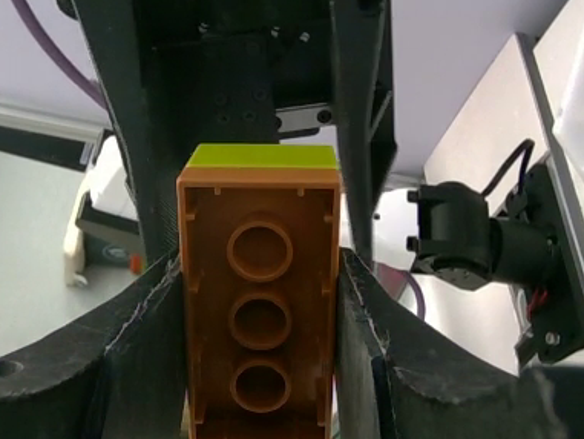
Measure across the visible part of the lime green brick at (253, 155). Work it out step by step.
True size: about 3.1 cm
Edge pixels: (194, 155), (335, 157)
Size in pixels = sqrt((335 - 194)^2 + (157 - 155)^2) = 141 px
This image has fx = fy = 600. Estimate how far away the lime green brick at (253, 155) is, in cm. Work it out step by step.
Distance = focal length * true size / size in pixels = 600 * 3.1 / 141 = 13.2 cm
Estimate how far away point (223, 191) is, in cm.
12.0
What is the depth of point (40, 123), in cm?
86.5
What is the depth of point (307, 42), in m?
0.190
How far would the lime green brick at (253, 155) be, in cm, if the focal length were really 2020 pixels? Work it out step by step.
Distance = focal length * true size / size in pixels = 2020 * 3.1 / 141 = 44.4 cm
